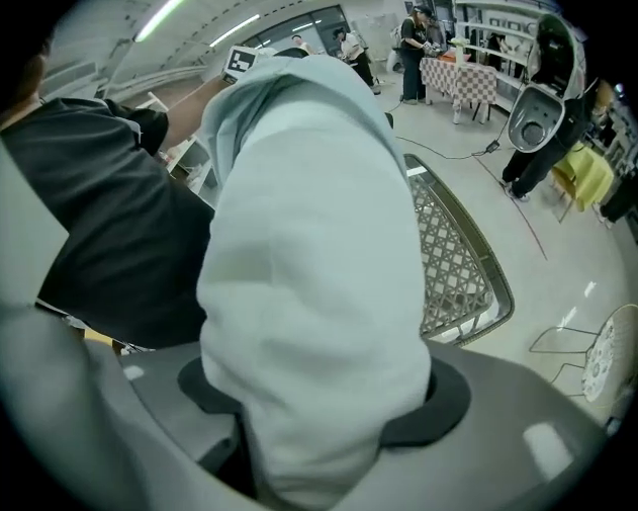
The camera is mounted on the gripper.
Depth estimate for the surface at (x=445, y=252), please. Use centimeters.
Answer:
34.8 cm
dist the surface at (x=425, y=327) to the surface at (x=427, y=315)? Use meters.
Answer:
0.030 m
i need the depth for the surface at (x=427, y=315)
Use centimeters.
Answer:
31.5 cm
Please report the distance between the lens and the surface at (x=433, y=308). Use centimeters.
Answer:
31.5 cm
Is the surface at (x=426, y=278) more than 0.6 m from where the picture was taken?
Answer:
no
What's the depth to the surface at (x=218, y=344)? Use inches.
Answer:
2.5 in
